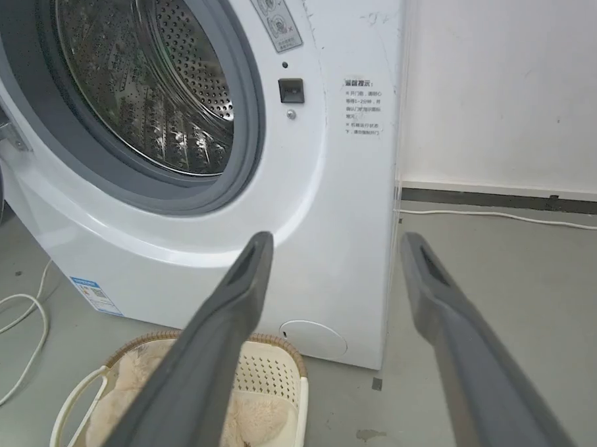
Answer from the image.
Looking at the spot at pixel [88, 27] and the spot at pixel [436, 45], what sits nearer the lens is the spot at pixel [88, 27].
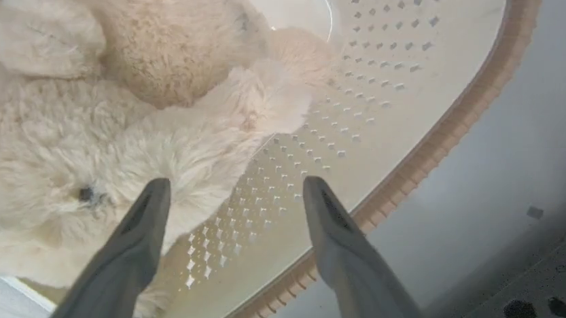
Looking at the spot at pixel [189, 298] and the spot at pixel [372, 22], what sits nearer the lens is the spot at pixel [189, 298].
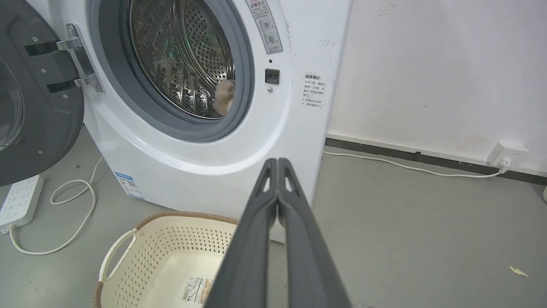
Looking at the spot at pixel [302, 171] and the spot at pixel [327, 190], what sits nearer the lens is the spot at pixel [302, 171].
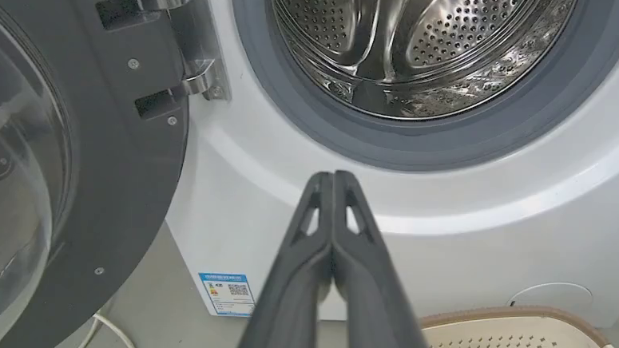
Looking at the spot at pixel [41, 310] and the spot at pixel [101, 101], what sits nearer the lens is the spot at pixel [101, 101].
